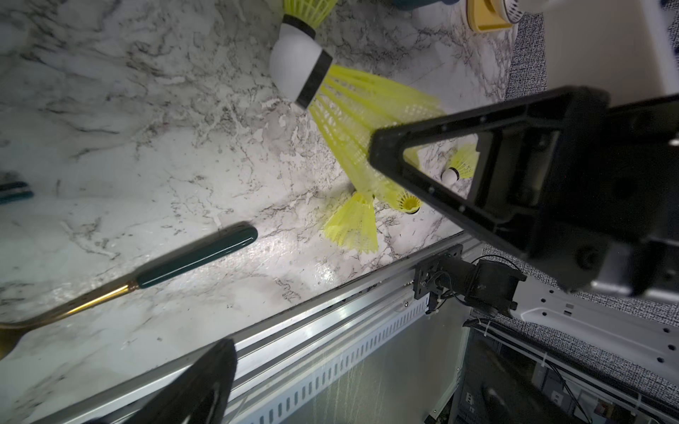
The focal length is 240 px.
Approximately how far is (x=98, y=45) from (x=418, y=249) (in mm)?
428

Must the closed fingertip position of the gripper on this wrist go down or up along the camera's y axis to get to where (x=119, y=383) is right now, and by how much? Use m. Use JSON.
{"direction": "down", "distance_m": 0.060}

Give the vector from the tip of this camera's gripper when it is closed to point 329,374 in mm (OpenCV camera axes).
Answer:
(-23, 153, 230)

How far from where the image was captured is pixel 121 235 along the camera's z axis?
151 millimetres

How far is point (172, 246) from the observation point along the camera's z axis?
0.171 m

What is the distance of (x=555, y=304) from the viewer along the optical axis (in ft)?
1.114

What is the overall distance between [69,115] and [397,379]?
568mm

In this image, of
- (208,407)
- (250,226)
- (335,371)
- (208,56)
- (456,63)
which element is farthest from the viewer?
(456,63)

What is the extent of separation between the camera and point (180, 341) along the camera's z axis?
7.42 inches

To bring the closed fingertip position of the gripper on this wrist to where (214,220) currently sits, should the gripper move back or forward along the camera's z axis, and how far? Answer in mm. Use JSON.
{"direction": "forward", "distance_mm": 91}

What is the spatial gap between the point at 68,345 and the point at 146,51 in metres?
0.174

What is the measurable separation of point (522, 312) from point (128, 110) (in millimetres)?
489

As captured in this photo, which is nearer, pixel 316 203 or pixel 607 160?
pixel 607 160

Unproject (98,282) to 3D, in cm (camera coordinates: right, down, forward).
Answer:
(-15.5, 3.9, 14.8)

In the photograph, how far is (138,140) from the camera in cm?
14.7

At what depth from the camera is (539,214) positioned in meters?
0.085

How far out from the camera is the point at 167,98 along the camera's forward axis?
152 mm

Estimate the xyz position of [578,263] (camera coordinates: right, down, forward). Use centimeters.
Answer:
(7.4, 1.4, 7.5)

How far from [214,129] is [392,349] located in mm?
433

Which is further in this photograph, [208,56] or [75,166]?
[208,56]

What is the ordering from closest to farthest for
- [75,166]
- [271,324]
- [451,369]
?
[75,166], [271,324], [451,369]

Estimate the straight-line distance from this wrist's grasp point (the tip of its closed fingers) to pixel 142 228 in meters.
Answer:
0.155

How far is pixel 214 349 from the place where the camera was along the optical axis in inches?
3.33

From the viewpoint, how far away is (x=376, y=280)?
35.6cm

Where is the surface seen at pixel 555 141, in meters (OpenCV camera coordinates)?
(0.073, -0.025, 0.083)

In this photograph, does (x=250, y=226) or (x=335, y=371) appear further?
(x=335, y=371)

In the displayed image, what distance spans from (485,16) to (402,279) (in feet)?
1.492
